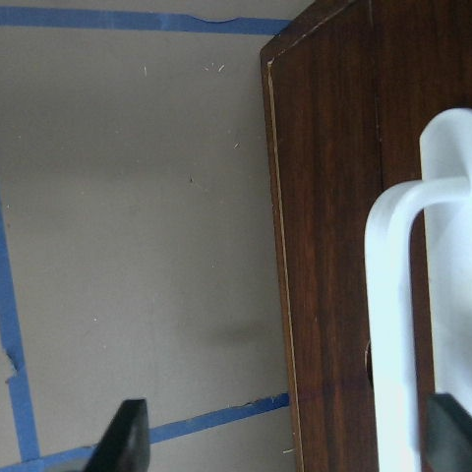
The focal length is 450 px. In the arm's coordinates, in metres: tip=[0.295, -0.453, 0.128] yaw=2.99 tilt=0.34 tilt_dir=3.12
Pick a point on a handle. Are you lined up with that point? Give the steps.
Handle: at (457, 142)
Going straight down, the gripper lands at: (200, 321)
Error right in the picture ≈ 0.045 m
Error up in the picture ≈ 0.089 m
Picture right, in the arm's axes = (cos(yaw), sin(yaw)) = (cos(2.99), sin(2.99)) = (-0.989, 0.151)
Picture up, in the arm's axes = (-sin(yaw), cos(yaw)) = (-0.151, -0.989)
Move = error right × picture right + error up × picture up = 0.045 × (-0.989, 0.151) + 0.089 × (-0.151, -0.989) = (-0.058, -0.081) m
Target = tip + move = (0.295, -0.453) + (-0.058, -0.081) = (0.237, -0.534) m
Distance to move = √((-0.058)² + (-0.081)²) = 0.100 m
Lined up (within 0.02 m)? 0.100 ≥ 0.02, so no
